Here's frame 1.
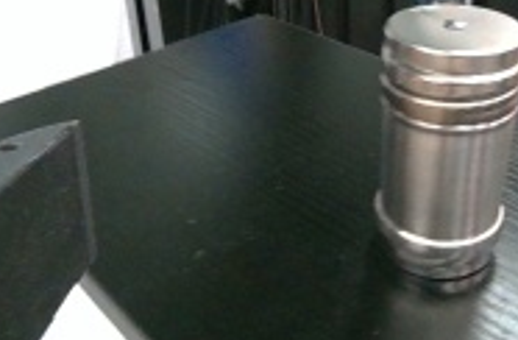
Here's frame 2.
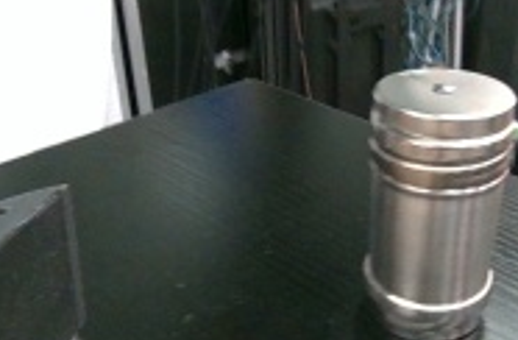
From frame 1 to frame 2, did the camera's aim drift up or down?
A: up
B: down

A

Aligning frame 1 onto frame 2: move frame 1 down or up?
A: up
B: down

B

